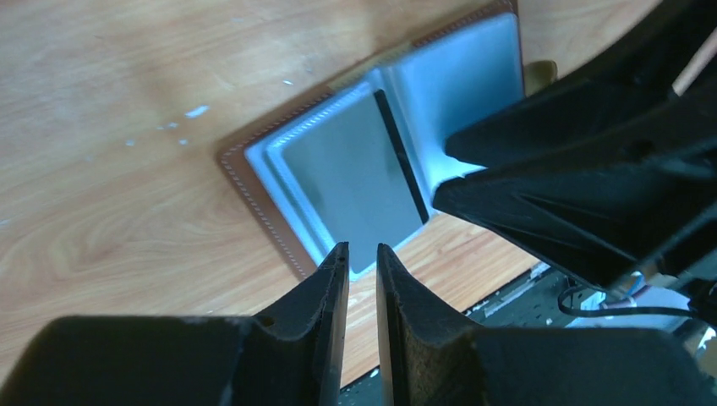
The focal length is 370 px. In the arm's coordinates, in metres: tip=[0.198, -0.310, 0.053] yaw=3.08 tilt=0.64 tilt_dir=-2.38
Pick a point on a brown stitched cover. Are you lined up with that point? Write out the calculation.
Brown stitched cover: at (235, 165)
Where the gripper would land if it went straight down: (329, 215)
Offset right in the picture ≈ -0.038 m
Offset up in the picture ≈ 0.028 m
Picture right, in the arm's axes = (cos(yaw), sin(yaw)) = (cos(3.08), sin(3.08)) = (-0.998, 0.062)
Picture up, in the arm's axes = (-sin(yaw), cos(yaw)) = (-0.062, -0.998)
Move = offset right · picture right + offset up · picture up = -0.038 · (-0.998, 0.062) + 0.028 · (-0.062, -0.998) = (0.036, -0.030) m
New position = tip + move = (0.198, -0.310) + (0.036, -0.030) = (0.234, -0.340) m
Length of the move = √(0.036² + (-0.030)²) = 0.047 m
Lined up (within 0.02 m)? 0.047 ≥ 0.02, so no
